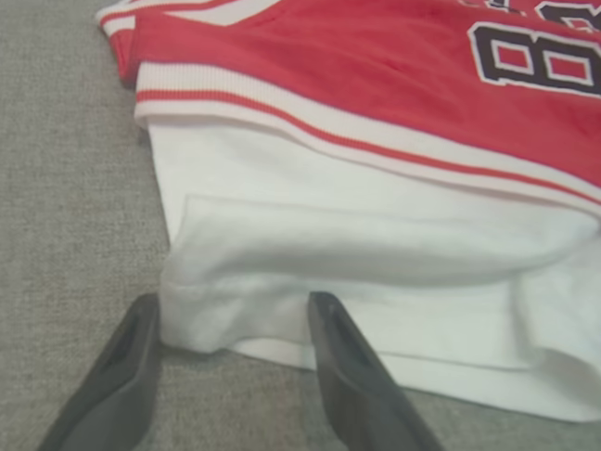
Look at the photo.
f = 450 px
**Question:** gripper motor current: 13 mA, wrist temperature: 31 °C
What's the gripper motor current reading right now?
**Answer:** The gripper motor current is 13 mA.

**Question:** Which of the two, the spot at pixel 375,289 or point 332,70, is further from the camera?
**Answer:** point 332,70

**Question:** Could you tell me how far apart the spot at pixel 375,289 and point 526,117 really are? Answer in centimeters.
**Answer:** around 10.3cm

**Question:** What is the depth value of point 282,447? Answer in centimeters.
**Answer:** around 9.3cm

**Question:** Give me the range from the camera to point 526,117. Answer in centimeters.
**Answer:** around 17.9cm

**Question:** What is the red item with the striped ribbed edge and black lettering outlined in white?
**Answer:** A sports-style jersey or shirt

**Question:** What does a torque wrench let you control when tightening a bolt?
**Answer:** The amount of torque applied

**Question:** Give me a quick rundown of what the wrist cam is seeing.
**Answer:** Two dark gripper fingers are at the bottom of the view, next to a blurry fold of white fabric. Behind it is a red piece of clothing with a white and red striped edge and black lettering. Everything is on a gray woven-looking surface.

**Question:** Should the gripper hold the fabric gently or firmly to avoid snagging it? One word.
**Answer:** Gently

